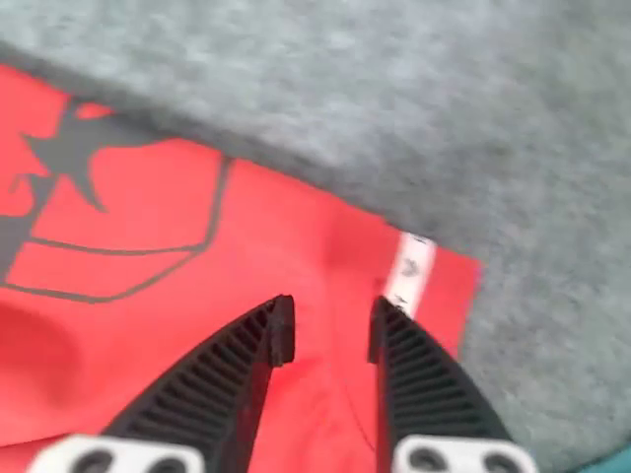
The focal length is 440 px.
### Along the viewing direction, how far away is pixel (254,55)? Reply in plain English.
The camera is separated from pixel (254,55) by 0.140 meters.

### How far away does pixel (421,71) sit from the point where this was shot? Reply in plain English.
Pixel (421,71) lies at roughly 0.139 meters from the camera.

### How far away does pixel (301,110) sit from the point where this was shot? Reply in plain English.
Measured from the camera, pixel (301,110) is 0.144 meters away.

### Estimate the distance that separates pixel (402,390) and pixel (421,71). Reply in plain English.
A string stretched from pixel (402,390) to pixel (421,71) would measure 0.097 meters.

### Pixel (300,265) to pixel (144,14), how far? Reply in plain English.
The 3D distance between pixel (300,265) and pixel (144,14) comes to 0.092 meters.

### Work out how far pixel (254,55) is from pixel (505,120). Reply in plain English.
The direct distance between pixel (254,55) and pixel (505,120) works out to 0.082 meters.

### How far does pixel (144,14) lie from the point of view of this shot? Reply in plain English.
The depth of pixel (144,14) is 0.137 meters.

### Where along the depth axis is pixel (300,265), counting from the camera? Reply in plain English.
Measured from the camera, pixel (300,265) is 0.148 meters away.

